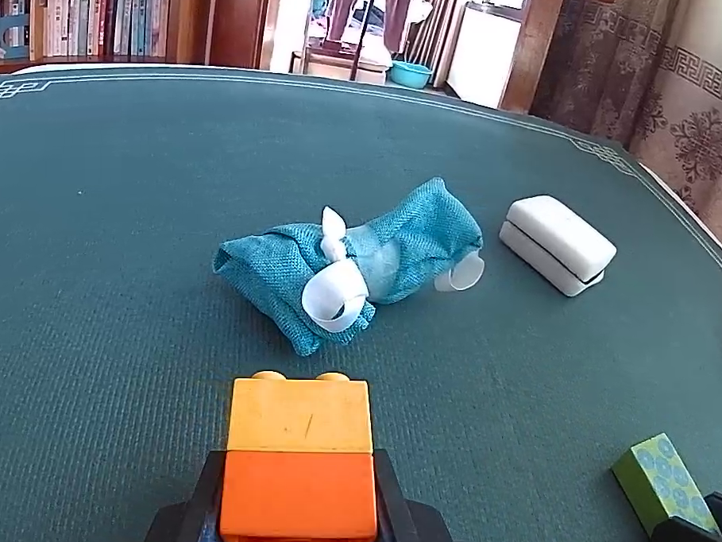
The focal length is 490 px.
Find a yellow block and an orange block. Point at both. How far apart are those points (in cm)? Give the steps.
Yellow block: pixel (274, 415), depth ≈ 10.7 cm
Orange block: pixel (291, 512), depth ≈ 9.3 cm
Offset in the image plane ≈ 1.8 cm
Depth offset = 10.7 − 9.3 = 1.4 cm
Total distance = √(offset in the image plane² + depth offset²) = √(1.8² + 1.4²) = 2.3 cm
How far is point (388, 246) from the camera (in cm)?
19.1
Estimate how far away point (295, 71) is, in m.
2.926
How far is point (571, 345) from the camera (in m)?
0.217
